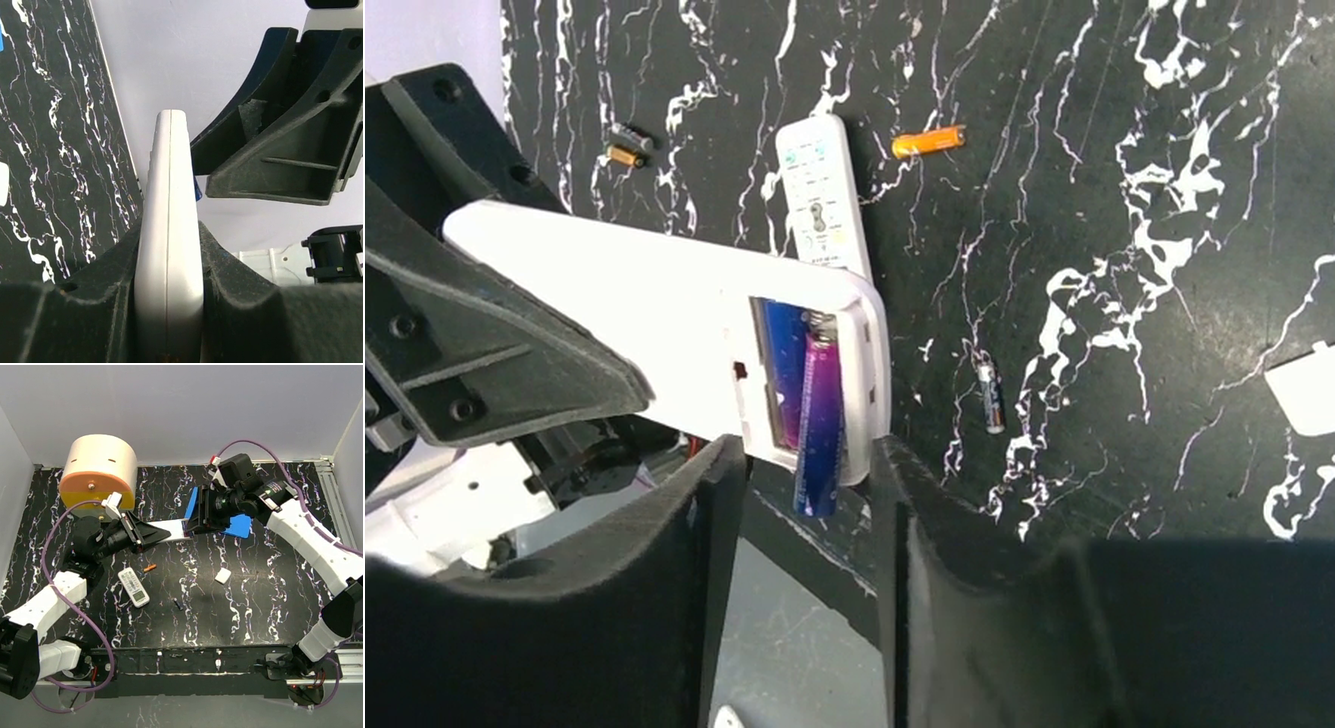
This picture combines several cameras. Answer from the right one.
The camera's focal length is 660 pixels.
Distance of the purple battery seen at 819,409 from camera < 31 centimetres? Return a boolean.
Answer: True
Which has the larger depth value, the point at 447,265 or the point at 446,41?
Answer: point at 446,41
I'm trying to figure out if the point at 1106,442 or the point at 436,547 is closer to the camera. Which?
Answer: point at 1106,442
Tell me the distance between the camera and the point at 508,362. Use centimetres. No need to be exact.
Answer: 18
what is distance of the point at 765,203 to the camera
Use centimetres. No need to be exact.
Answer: 46
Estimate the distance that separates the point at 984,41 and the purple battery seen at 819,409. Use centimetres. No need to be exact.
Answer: 28
